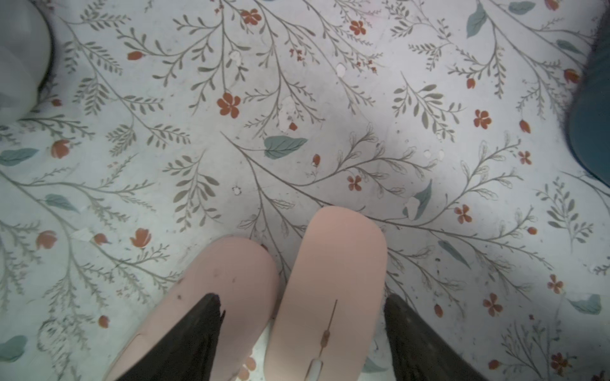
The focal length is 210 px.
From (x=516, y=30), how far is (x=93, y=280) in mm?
395

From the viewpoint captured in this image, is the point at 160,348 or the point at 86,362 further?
the point at 86,362

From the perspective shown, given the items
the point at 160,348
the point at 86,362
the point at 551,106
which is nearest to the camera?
the point at 160,348

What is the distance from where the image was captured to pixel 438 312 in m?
0.151

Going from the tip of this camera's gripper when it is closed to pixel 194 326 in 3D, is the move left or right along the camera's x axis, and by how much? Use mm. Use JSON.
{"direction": "left", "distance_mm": 38}

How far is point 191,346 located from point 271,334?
0.201 feet

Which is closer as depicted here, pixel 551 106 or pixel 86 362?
pixel 86 362

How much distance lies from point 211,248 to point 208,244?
0.061ft

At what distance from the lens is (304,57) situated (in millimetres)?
176

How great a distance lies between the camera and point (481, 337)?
0.495 ft

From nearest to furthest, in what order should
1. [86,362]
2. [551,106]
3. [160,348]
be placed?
1. [160,348]
2. [86,362]
3. [551,106]

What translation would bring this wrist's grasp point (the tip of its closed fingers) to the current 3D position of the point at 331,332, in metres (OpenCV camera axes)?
(0.016, 0.025, 0.024)

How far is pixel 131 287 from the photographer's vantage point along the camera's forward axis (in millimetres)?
136

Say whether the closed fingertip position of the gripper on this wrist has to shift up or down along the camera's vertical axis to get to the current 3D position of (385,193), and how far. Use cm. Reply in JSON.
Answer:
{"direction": "up", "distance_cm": 4.6}

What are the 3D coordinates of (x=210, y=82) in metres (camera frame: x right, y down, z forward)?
(-0.071, -0.076, 0.164)

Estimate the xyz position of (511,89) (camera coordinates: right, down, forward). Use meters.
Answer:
(0.186, -0.081, 0.190)

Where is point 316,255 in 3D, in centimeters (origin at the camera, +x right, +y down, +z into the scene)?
(0.8, 3.8, 12.9)

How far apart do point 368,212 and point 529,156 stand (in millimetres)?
150

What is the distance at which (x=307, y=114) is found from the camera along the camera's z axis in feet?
0.550

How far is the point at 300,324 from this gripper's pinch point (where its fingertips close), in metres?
0.033

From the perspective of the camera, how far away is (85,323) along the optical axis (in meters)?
0.131

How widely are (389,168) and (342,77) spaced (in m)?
0.079

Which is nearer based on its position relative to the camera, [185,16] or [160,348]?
[160,348]

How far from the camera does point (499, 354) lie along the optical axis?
150mm

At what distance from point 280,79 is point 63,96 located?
15.6 cm

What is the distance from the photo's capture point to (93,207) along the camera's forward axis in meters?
0.142

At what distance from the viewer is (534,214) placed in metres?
0.171
